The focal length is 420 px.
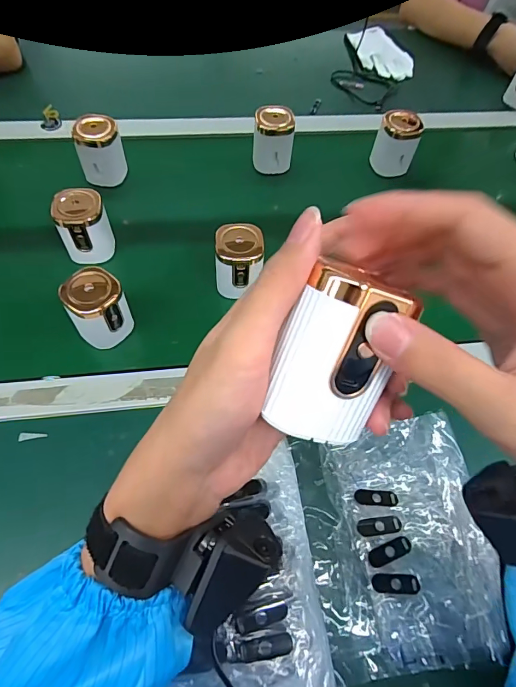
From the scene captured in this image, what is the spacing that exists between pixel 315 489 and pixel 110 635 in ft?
0.732

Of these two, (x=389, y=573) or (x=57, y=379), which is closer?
(x=389, y=573)

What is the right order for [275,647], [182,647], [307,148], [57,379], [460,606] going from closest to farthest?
[182,647] → [275,647] → [460,606] → [57,379] → [307,148]

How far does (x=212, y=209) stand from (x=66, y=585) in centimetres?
59.0

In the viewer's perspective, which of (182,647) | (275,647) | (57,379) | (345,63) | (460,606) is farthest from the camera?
(345,63)

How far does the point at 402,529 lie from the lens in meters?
0.379

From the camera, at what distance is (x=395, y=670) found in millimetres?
330

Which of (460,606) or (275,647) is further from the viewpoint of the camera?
(460,606)

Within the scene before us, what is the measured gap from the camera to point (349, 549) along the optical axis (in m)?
0.374

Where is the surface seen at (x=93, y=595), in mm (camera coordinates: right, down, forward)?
(-81, 123, 207)

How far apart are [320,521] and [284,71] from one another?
0.807 m

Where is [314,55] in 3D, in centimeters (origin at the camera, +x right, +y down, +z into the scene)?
(11.0, -55.8, 81.9)

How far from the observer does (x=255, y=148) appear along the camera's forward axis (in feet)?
2.048

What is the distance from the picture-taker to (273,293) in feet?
0.566

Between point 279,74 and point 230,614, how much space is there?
87.3cm

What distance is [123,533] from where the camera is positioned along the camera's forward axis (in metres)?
0.202

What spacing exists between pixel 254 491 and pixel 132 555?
17.6 centimetres

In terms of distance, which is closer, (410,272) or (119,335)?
(410,272)

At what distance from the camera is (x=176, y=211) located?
69.6 cm

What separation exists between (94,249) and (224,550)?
1.357 feet

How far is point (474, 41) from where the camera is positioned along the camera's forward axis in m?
0.828

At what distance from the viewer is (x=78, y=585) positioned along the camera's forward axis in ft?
0.691

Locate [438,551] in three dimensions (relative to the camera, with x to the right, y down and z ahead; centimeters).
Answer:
(16.0, 18.5, 37.6)
